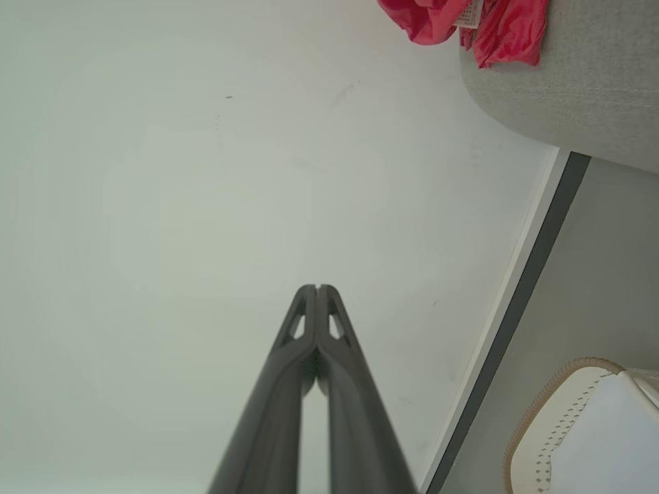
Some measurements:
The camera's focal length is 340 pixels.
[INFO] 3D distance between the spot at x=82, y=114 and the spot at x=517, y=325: 88 centimeters
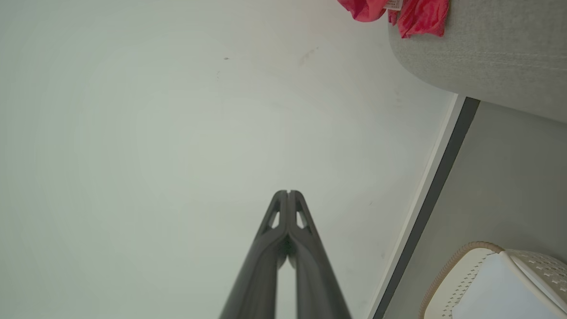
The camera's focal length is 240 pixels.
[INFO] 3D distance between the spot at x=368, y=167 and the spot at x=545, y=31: 49 centimeters
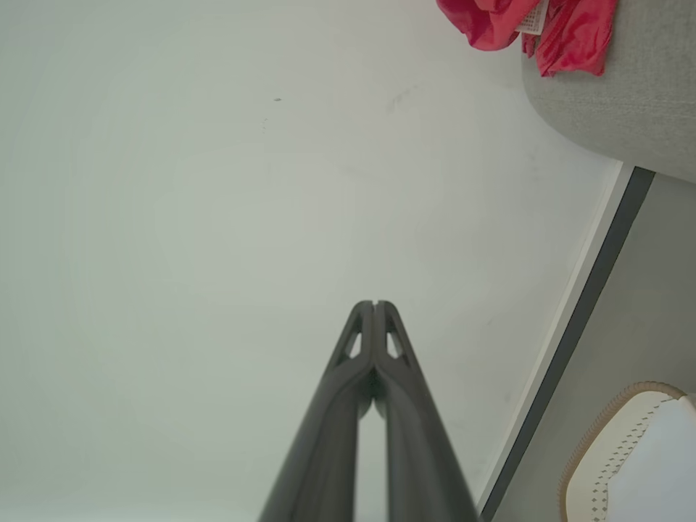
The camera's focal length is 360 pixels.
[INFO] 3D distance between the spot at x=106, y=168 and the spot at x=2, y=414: 62 centimeters
